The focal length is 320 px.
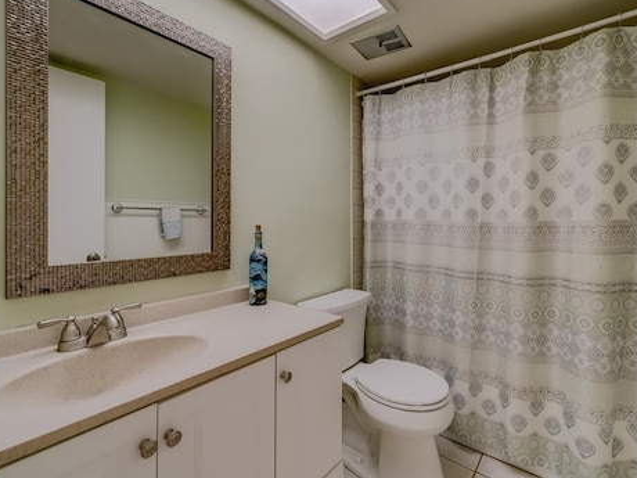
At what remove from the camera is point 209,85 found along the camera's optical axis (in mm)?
1306

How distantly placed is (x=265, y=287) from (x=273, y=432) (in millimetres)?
568

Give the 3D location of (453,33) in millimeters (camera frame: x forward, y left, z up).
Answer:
(1552, -698, 1053)

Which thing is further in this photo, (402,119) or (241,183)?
(402,119)

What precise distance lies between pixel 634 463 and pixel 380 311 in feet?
4.15

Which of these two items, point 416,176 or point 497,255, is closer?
point 497,255

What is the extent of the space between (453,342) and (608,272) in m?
0.78

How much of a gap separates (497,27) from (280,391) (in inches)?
74.1

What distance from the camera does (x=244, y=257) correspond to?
4.74 feet

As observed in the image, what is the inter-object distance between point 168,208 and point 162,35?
2.05ft

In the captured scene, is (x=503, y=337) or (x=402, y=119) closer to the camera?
(x=503, y=337)

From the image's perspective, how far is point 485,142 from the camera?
1.59 meters

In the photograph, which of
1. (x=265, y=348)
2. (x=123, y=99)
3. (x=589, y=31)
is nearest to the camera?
(x=265, y=348)

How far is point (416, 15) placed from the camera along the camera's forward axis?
4.68ft

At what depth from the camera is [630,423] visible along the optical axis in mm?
1242

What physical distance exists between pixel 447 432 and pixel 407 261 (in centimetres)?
97

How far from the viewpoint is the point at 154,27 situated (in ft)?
3.74

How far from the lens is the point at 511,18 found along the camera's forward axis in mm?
1422

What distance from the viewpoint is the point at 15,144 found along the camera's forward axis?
895 millimetres

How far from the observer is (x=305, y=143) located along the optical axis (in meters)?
1.71

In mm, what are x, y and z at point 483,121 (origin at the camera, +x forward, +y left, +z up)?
(1593, -876, 621)

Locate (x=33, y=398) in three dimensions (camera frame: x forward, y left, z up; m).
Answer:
(0.82, 0.68, -0.38)

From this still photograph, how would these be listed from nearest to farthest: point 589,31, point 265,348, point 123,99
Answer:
point 265,348 < point 123,99 < point 589,31
